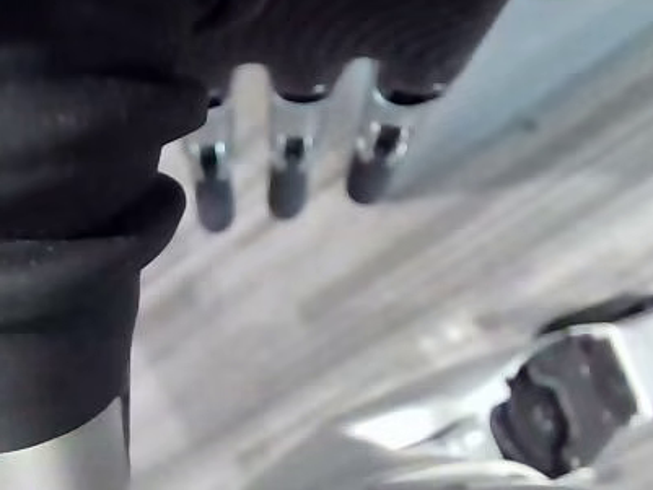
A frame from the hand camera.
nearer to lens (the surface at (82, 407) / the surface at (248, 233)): The surface at (82, 407).
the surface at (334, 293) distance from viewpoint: 60.8 centimetres.
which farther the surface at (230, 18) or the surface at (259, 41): The surface at (259, 41).
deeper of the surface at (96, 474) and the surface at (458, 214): The surface at (458, 214).
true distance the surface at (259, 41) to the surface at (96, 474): 7.4 centimetres.
